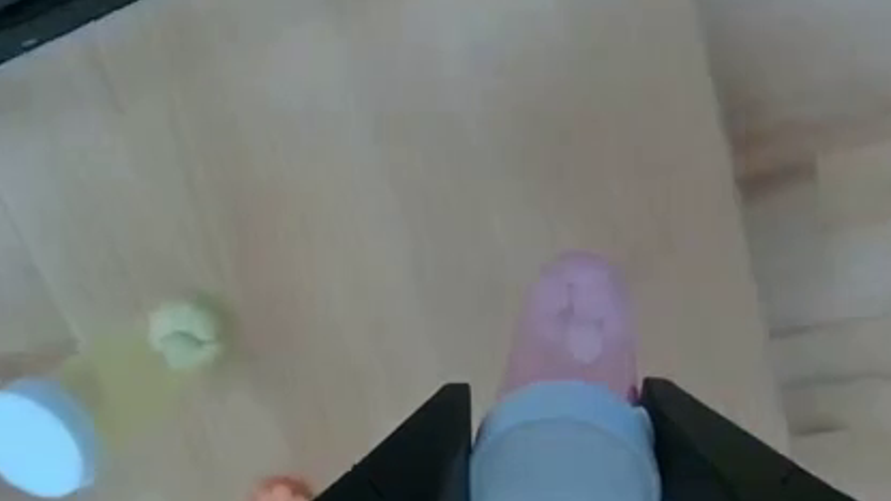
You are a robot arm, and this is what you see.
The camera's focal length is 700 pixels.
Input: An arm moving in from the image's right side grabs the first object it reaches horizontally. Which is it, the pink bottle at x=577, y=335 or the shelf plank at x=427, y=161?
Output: the pink bottle
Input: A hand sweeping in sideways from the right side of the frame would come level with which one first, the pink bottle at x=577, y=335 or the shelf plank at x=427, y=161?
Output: the pink bottle
